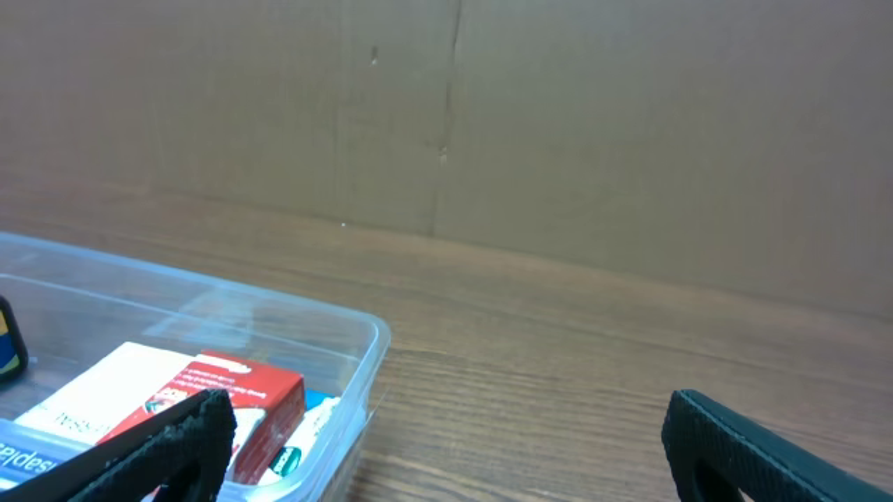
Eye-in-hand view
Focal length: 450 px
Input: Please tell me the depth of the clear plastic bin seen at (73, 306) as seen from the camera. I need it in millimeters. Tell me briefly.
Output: The distance between the lens and the clear plastic bin seen at (73, 306) is 328 millimetres.
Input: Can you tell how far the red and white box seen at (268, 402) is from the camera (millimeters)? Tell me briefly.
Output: The red and white box seen at (268, 402) is at a depth of 243 millimetres.
